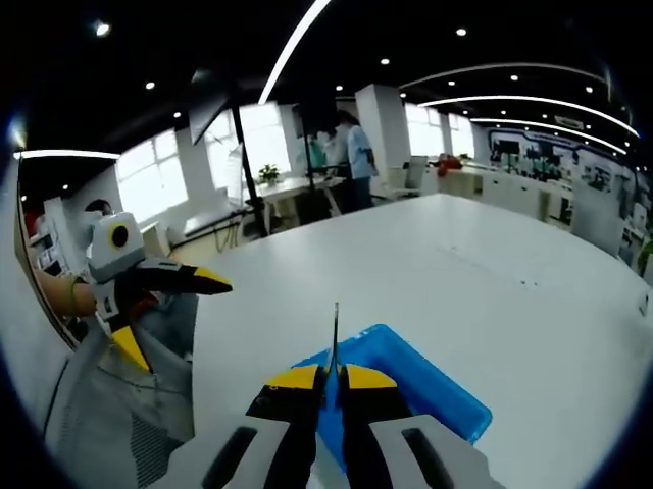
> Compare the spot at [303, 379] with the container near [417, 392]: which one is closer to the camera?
The spot at [303, 379].
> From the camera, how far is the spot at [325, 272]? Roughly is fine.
0.5 m.
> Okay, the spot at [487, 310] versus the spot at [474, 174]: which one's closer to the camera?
The spot at [487, 310].
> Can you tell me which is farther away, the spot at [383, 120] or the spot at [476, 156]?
The spot at [476, 156].
